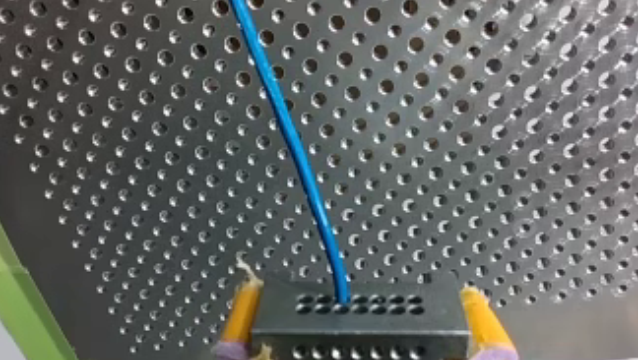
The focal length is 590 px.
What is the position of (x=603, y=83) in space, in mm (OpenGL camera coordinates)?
(154, 52, -317)

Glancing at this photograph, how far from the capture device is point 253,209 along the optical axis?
1.275 ft

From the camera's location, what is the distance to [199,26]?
33.0 cm

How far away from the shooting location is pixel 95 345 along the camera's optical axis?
0.462 meters

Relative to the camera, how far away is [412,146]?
35.2cm

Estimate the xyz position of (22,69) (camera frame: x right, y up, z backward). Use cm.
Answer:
(-16.7, 6.2, -35.2)

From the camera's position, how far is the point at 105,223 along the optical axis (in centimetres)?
40.5

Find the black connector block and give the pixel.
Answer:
[361, 319]

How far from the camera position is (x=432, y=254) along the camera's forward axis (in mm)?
391

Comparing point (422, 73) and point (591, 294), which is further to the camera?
point (591, 294)

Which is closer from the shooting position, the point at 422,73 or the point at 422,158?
the point at 422,73

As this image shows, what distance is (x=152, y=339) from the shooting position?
1.484 feet

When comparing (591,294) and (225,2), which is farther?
(591,294)

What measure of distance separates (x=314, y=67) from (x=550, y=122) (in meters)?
0.136

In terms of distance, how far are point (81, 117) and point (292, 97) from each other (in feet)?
0.410

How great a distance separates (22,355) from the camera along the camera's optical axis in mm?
476

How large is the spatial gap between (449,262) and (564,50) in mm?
153

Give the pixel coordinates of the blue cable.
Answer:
(296,152)
